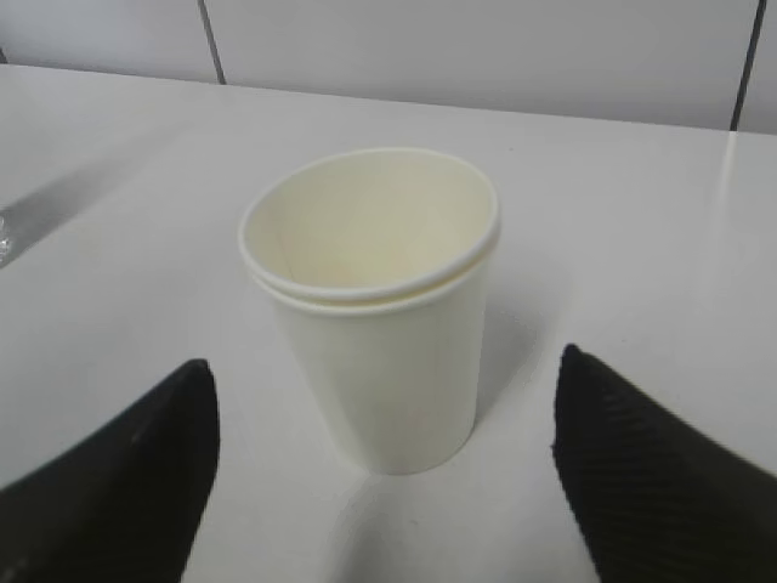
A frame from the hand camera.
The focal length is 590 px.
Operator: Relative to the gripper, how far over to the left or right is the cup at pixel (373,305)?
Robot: Left by 0.1 inches.
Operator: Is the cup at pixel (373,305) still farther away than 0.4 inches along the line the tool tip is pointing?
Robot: Yes.
